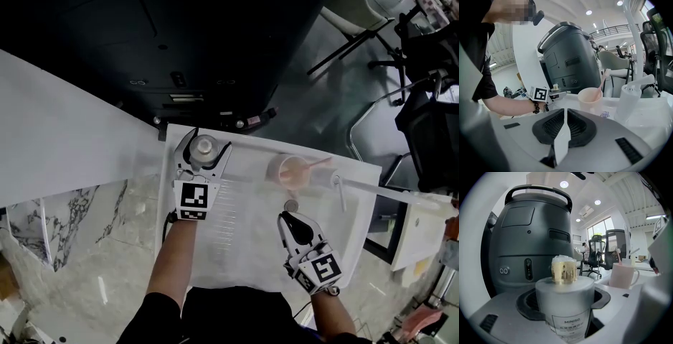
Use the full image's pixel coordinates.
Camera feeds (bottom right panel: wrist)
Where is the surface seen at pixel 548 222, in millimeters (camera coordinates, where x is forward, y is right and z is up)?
(202, -82, 166)

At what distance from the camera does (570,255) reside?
276 millimetres

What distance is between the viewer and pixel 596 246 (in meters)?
1.17

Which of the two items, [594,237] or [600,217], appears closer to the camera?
[594,237]

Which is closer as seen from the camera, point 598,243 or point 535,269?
point 535,269

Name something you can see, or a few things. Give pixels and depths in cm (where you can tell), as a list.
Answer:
- large dark machine (533, 236): 17.5 cm
- cream-gold cap (563, 269)

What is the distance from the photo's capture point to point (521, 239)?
0.15m

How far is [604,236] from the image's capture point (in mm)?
3963

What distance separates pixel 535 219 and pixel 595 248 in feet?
4.46

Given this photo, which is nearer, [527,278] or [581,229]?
[527,278]

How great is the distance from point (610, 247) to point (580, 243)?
6.34 meters

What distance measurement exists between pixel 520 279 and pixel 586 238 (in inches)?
264.16

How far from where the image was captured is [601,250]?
3.904 ft

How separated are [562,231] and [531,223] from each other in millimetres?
154

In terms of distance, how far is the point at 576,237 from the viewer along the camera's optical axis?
6237 millimetres

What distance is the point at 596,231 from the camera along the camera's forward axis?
458.0 cm

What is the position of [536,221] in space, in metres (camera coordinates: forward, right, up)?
(0.176, -0.127, 0.166)

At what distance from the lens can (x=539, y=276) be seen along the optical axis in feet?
0.62
